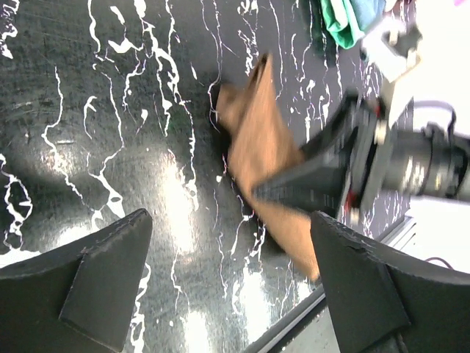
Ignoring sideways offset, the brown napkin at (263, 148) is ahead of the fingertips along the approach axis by 0.100 m.
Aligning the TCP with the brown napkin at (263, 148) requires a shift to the right.
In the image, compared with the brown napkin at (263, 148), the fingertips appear lower.
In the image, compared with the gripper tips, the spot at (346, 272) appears lower.
